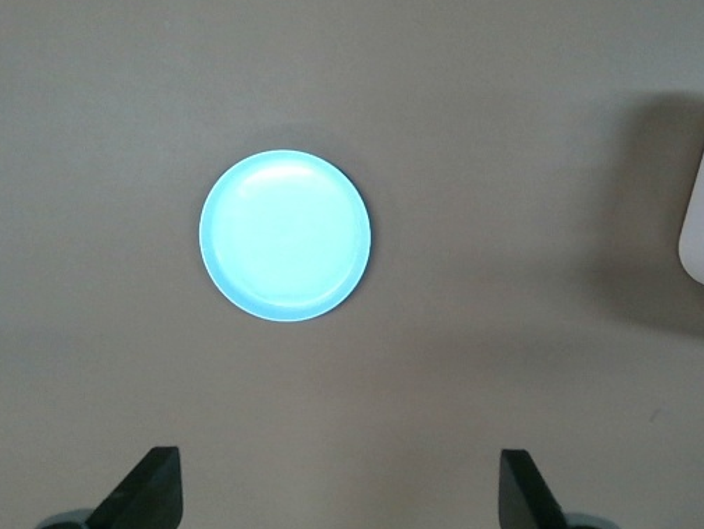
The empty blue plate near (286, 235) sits 24 inches from the camera.
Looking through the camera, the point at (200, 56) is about 23 inches away.
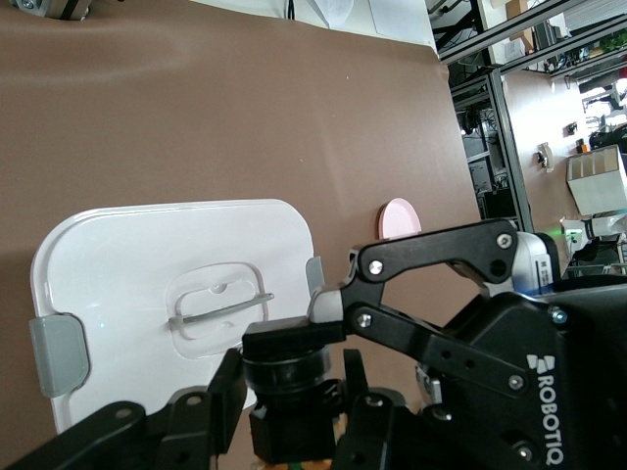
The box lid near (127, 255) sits 14 inches from the camera.
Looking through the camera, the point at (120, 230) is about 14 inches away.
